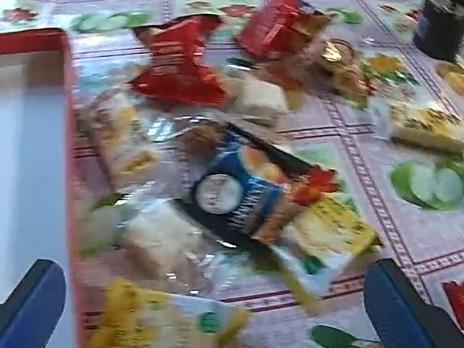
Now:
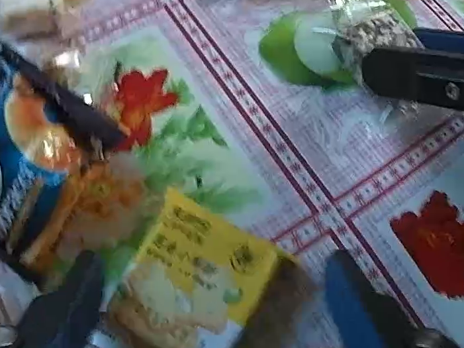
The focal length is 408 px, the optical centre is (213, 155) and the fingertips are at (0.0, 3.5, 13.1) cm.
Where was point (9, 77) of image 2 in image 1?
[239, 139]
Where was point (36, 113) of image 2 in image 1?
[262, 157]
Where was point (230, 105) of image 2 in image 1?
[367, 200]
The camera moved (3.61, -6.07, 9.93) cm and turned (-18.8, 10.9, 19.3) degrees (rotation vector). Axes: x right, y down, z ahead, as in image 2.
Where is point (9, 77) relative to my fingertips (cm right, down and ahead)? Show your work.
Same point in image 1: (239, 139)
Lens distortion: too large to triangulate
Estimated depth ≈ 12.7 cm
Right of the camera ≈ -7.1 cm
Down from the camera ≈ -2.7 cm
Offset = (right, down, depth) − fingertips = (-7.1, -2.7, 12.7) − (0.0, 3.5, 13.1) = (-7.1, -6.2, -0.4) cm
Is that point where the fingertips would close? no
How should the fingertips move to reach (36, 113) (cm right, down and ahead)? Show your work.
Same point in image 1: (262, 157)
Lens distortion: too large to triangulate
Estimated depth ≈ 12.4 cm
Right of the camera ≈ -5.8 cm
Down from the camera ≈ -1.4 cm
Offset = (right, down, depth) − fingertips = (-5.8, -1.4, 12.4) − (0.0, 3.5, 13.1) = (-5.8, -4.9, -0.7) cm
Is that point where the fingertips would close? no
